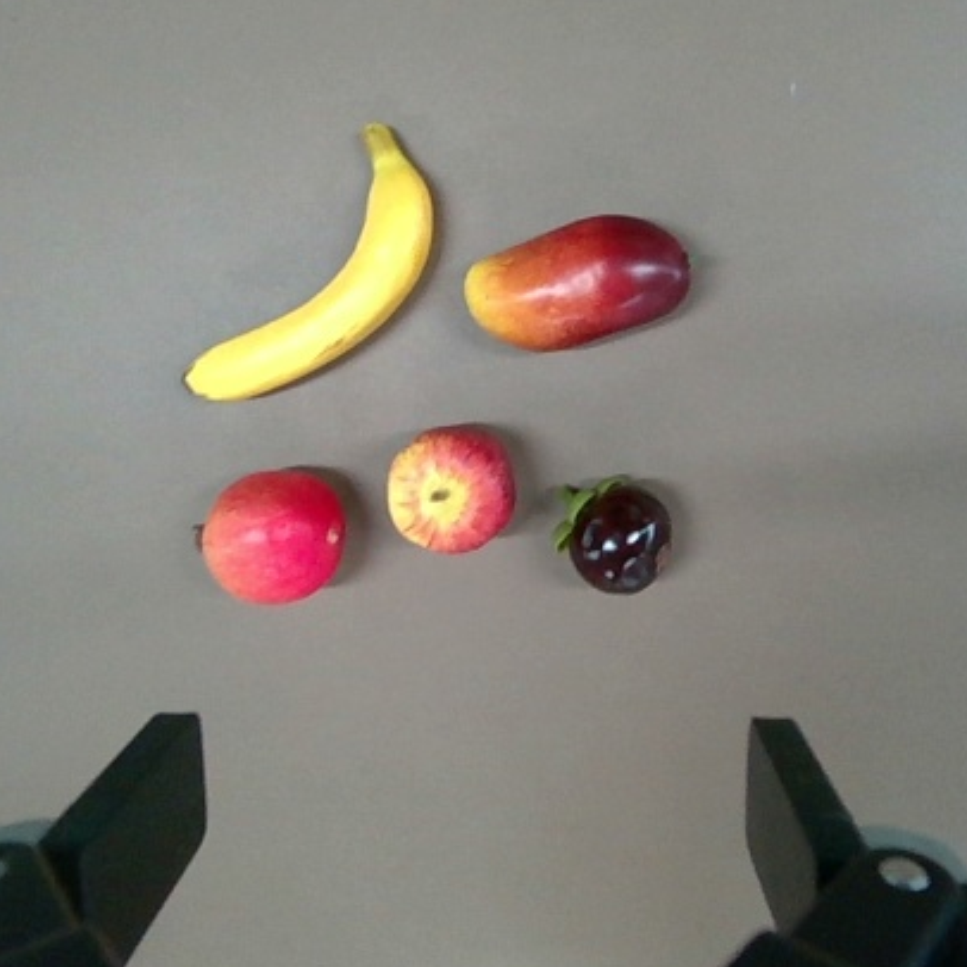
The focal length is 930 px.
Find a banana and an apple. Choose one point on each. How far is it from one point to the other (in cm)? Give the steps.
Banana: pixel (258, 360), depth: about 52.8 cm
Apple: pixel (448, 479), depth: about 49.4 cm
Gap in the image plane: about 13.0 cm
Depth gap = 52.8 - 49.4 = 3.4 cm
Straight-line distance = sqrt(gap in the image plane^2 + depth gap^2) = sqrt(13.0^2 + 3.4^2) = 13.4 cm
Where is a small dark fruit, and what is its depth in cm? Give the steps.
Location: (613, 532)
Edge pixels: (556, 534), (670, 534)
Size in the image = 670 - 556 = 114 px
True size: about 6.4 cm
Depth = focal length * true size / size in the image = 930 * 6.4 / 114 = 52.2 cm
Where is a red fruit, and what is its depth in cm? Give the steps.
Location: (591, 277)
Edge pixels: (474, 318), (682, 248)
Size in the image = sqrt((682 - 474)^2 + (318 - 248)^2) = 219 px
True size: about 11.7 cm
Depth = focal length * true size / size in the image = 930 * 11.7 / 219 = 49.7 cm
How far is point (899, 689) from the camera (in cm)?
54.2
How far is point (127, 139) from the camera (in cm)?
55.7
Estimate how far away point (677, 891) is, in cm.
57.3
